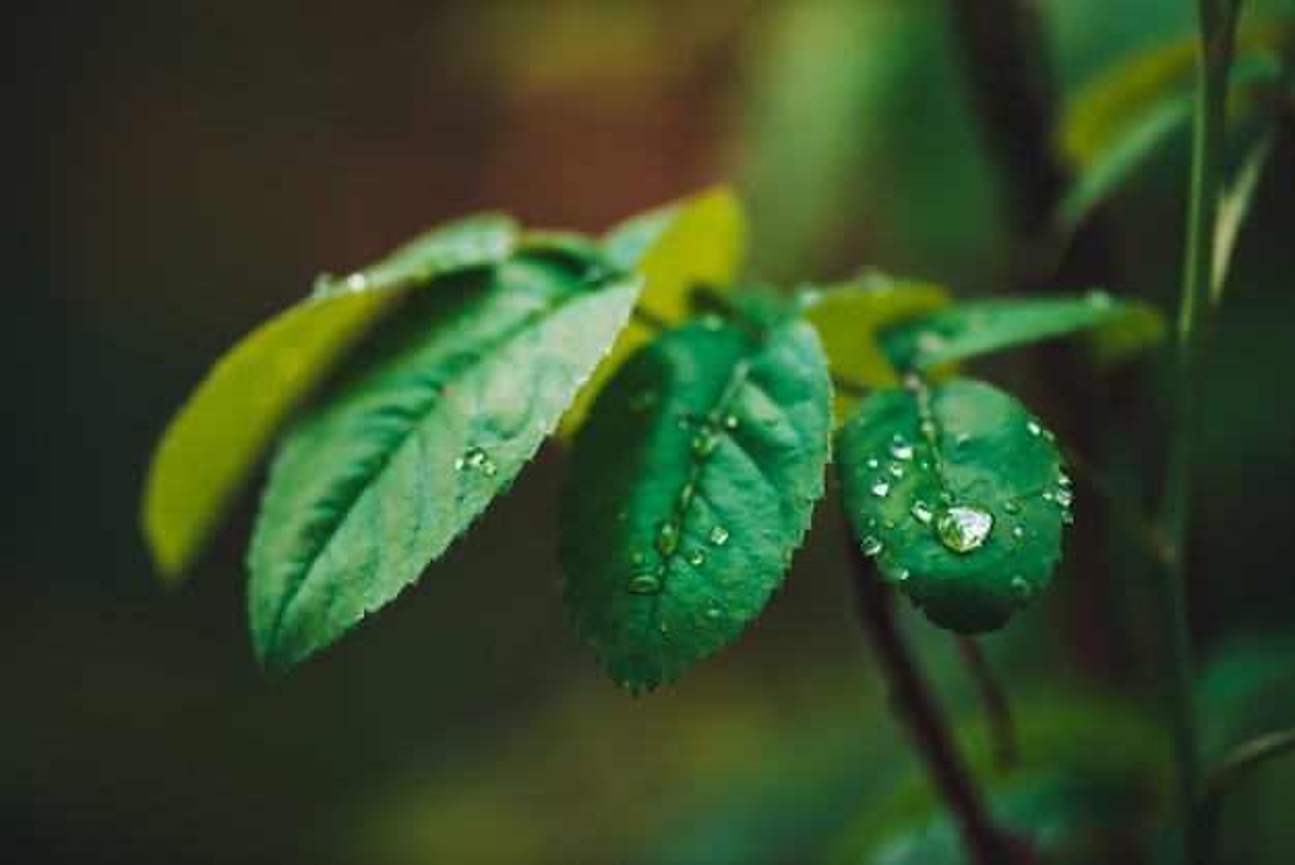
the depth at the small green leaflet near (418, 441)? In centimetres, please. Reply in plain English. -> Estimated at 11.9cm.
the depth at the yellow-green leaf near (284, 385)? In centimetres, please. Reply in plain English. -> Estimated at 13.6cm.
the depth at the spot at (663, 427)? In centimetres, please. Reply in plain English. -> Estimated at 11.7cm.
